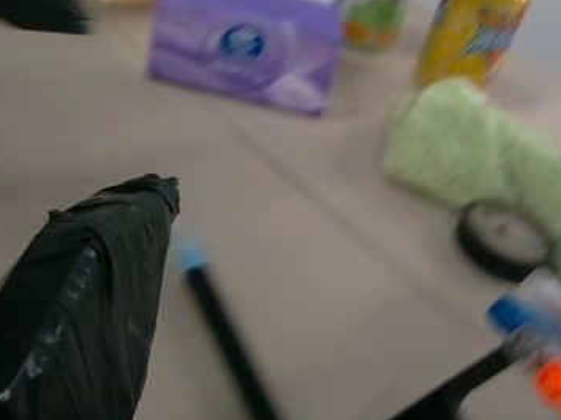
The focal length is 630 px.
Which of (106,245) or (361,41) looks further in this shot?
(361,41)

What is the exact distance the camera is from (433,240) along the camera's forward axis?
32.5cm

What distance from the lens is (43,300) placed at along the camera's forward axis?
64 millimetres

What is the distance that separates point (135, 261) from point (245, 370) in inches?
5.98

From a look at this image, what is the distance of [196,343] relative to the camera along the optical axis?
24.0cm

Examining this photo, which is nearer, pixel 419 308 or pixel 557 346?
pixel 557 346

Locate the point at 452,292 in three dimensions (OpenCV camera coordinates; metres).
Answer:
(0.082, 0.039, 0.297)

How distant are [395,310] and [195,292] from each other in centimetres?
8.9

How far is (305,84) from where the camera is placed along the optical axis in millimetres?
376

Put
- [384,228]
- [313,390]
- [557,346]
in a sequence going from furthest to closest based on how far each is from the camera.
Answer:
[384,228]
[313,390]
[557,346]

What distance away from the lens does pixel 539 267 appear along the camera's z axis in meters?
0.310

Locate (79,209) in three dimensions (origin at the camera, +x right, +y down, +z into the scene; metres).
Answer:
(-0.027, 0.000, 0.085)

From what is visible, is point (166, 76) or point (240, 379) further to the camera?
point (166, 76)

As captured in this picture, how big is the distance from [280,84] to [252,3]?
5.1 cm

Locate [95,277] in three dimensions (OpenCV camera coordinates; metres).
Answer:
(-0.020, 0.007, 0.070)

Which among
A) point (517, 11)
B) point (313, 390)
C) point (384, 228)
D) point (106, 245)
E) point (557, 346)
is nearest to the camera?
point (106, 245)

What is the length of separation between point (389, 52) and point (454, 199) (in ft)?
0.687

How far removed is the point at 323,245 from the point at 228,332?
81 mm

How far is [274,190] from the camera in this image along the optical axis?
32.8 cm

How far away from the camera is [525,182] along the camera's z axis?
34.3 centimetres

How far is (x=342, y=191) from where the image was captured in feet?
1.117

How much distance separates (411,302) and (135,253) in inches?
8.62

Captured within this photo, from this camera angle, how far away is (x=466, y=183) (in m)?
0.341
